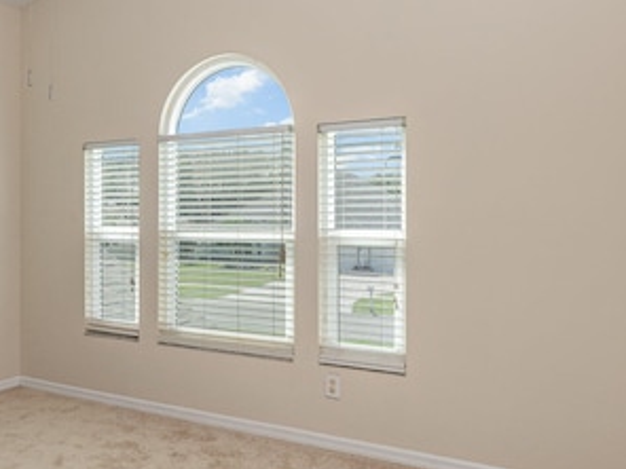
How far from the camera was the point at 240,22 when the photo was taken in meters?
3.84

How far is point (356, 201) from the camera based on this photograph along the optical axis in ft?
11.9

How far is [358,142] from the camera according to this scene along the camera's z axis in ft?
11.8

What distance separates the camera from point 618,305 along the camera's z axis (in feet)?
10.2

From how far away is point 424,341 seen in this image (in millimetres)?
3454

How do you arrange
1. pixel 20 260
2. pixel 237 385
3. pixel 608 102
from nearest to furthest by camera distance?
pixel 608 102, pixel 237 385, pixel 20 260

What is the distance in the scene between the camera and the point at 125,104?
422 centimetres

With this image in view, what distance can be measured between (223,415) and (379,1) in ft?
8.49

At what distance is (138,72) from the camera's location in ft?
13.7

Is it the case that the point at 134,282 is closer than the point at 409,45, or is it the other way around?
the point at 409,45

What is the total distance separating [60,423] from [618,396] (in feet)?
10.1

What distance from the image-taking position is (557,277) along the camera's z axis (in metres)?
3.20

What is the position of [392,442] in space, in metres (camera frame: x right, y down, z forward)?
(0.40, 1.11, 3.55)

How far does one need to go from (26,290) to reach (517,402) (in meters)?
3.46

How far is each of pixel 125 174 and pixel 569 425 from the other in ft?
9.87

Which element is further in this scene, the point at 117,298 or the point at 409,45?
the point at 117,298

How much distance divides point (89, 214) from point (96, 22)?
4.43 feet

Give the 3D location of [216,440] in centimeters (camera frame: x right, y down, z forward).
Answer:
(-58, 120, 375)

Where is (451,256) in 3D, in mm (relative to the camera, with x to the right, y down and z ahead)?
(679, 107, 3374)

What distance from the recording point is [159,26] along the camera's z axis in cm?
409

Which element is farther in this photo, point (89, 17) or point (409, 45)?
point (89, 17)

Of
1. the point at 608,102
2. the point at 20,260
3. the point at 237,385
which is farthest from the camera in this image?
the point at 20,260

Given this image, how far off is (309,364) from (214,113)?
168 cm
